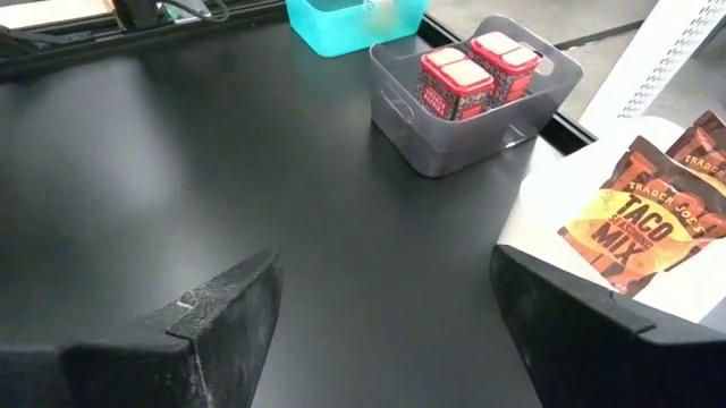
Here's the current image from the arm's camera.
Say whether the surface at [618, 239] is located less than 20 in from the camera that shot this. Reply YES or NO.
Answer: YES.
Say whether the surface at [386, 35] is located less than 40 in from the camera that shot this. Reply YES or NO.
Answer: YES.
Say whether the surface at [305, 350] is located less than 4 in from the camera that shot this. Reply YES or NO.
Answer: NO.
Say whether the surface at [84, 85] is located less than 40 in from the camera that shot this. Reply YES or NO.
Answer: YES.
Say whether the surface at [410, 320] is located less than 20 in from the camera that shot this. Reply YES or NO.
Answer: YES.
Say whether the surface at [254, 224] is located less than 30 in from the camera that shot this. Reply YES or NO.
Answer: YES.
